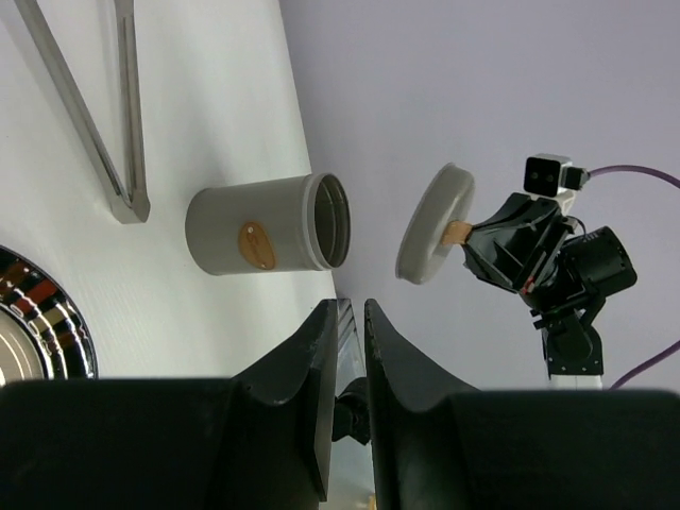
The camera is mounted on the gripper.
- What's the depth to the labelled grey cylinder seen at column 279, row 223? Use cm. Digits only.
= 41.3
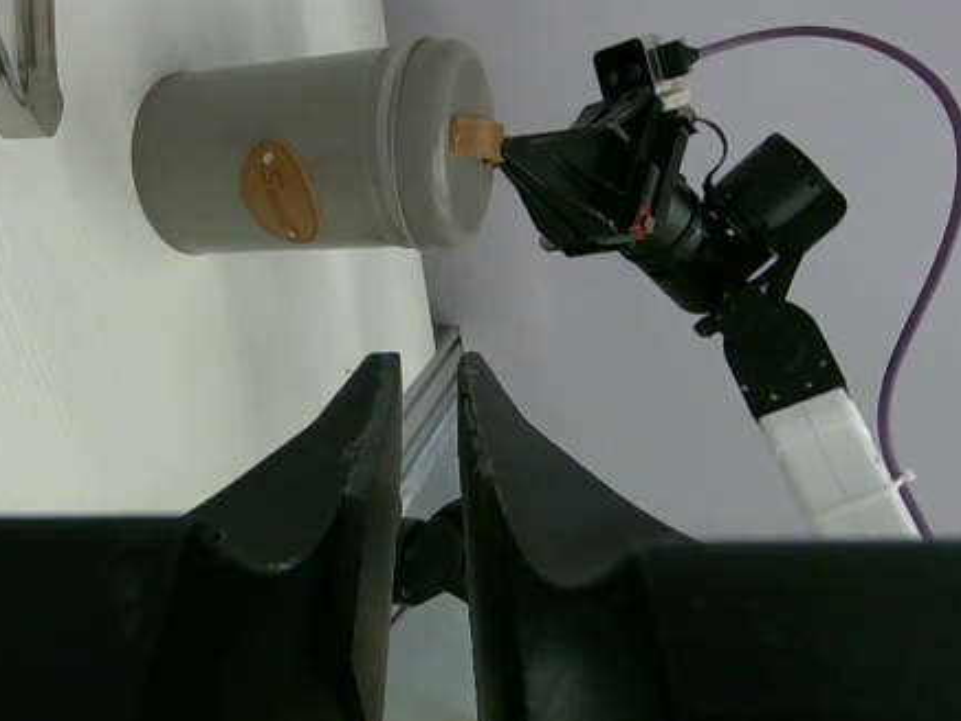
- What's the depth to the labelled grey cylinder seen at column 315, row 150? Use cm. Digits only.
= 41.2
